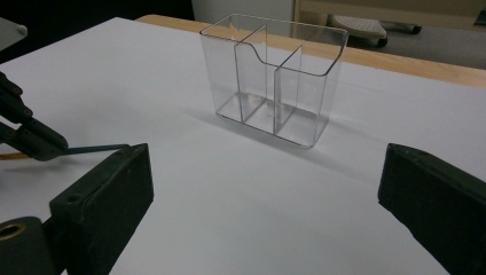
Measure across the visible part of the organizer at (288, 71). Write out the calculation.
True span ≈ 11.2 cm
Edge pixels: (253, 127), (277, 21)
Span in pixels = √((277 - 253)² + (127 - 21)²) = 109 px
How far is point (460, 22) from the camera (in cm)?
102.0
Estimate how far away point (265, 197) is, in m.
0.22
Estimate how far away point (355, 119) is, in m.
0.28
